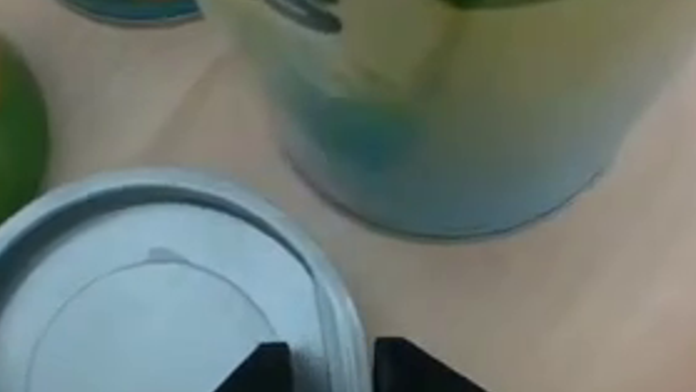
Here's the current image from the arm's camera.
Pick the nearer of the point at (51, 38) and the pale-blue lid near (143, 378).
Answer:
I'd say the pale-blue lid near (143, 378).
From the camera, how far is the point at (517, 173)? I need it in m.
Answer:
Maybe 0.104 m.
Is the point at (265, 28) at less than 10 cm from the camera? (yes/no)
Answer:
Yes
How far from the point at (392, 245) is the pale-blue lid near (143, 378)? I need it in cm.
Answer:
5.2 cm or so.
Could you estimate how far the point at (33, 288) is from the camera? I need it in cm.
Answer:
Around 11.3 cm.
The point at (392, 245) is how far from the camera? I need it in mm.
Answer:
About 143 mm.
